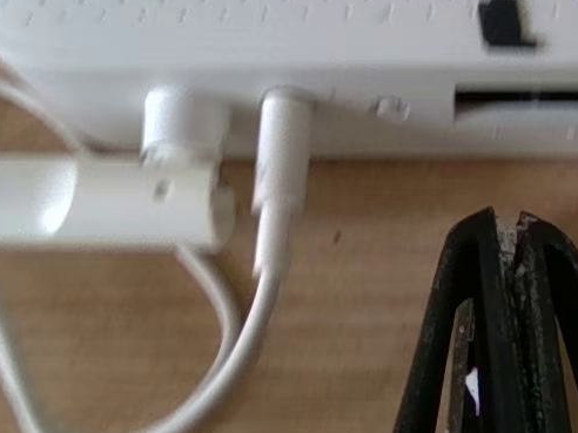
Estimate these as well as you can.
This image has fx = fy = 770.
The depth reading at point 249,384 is 13.8 cm.
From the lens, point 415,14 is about 11.7 cm away.
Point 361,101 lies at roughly 12.7 cm from the camera.
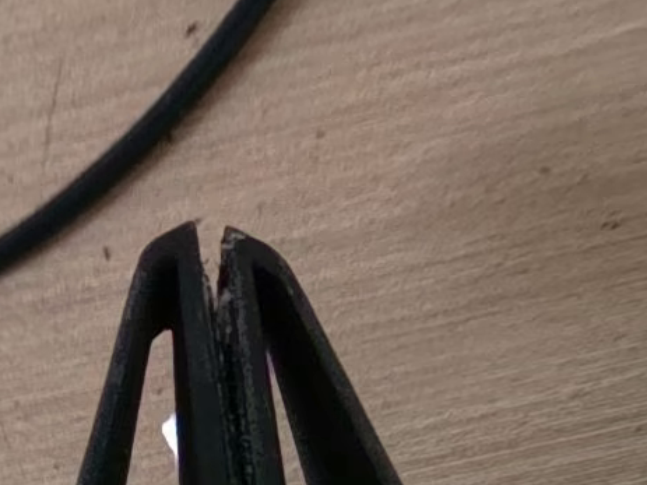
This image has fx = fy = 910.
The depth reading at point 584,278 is 14.6 cm.
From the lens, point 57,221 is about 14.5 cm away.
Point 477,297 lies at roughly 14.5 cm from the camera.
